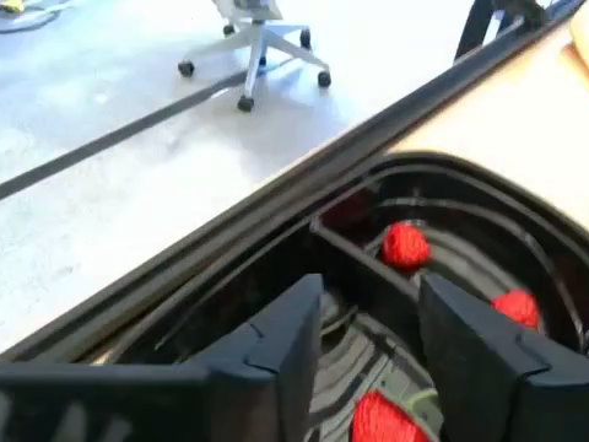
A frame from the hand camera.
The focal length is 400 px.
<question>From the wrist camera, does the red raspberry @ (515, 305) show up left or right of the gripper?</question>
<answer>Right.</answer>
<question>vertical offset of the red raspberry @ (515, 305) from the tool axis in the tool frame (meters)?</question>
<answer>Down: 0.051 meters.</answer>
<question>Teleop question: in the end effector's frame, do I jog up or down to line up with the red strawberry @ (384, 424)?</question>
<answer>Down.</answer>
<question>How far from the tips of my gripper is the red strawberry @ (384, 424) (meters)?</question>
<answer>0.077 meters.</answer>
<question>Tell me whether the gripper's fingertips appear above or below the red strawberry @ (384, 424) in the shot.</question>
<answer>Above.</answer>
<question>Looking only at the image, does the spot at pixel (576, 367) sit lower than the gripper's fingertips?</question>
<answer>Yes.</answer>
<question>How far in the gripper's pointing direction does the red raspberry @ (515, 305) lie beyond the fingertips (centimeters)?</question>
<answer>7.9 centimeters.</answer>
